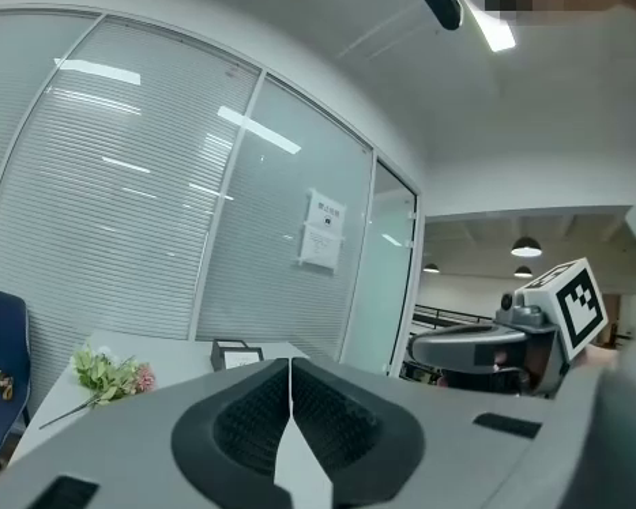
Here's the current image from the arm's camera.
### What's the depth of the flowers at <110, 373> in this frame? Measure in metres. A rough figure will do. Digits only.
0.30

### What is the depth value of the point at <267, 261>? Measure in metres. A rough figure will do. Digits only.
1.11

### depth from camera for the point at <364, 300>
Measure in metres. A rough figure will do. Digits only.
1.79

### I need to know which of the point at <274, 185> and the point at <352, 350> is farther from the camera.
point at <352, 350>

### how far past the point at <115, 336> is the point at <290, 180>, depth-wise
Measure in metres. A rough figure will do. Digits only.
0.65

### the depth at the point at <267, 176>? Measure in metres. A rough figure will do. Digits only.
1.10

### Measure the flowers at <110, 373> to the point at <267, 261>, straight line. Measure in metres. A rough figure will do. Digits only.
0.87

